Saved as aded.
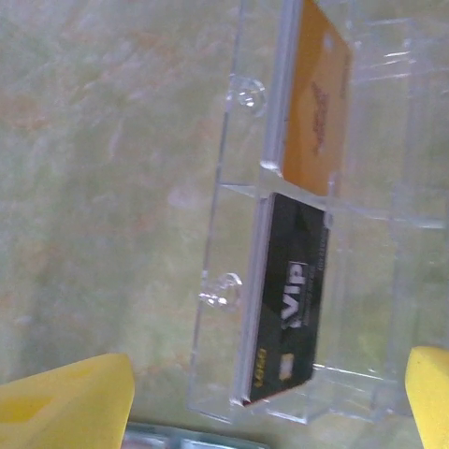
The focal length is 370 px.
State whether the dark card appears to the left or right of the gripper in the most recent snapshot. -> right
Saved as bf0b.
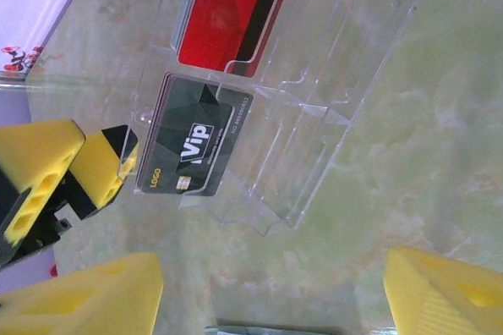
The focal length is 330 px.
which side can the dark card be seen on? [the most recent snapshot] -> left
